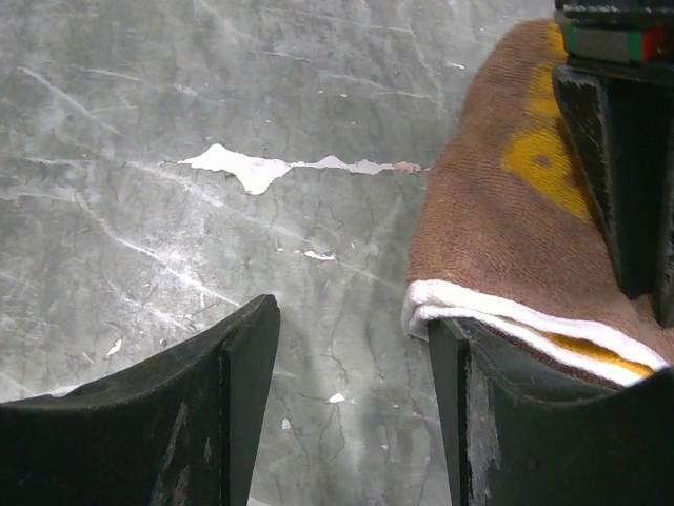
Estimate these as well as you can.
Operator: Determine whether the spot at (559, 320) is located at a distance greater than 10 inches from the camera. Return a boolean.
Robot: False
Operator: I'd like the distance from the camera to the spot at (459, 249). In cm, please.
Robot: 13.4 centimeters
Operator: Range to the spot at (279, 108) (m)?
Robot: 0.183 meters
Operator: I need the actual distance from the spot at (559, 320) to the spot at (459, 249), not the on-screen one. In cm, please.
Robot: 3.6 centimeters
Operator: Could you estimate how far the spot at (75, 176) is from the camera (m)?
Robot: 0.176 meters
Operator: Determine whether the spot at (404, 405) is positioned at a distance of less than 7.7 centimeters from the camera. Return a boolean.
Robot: False
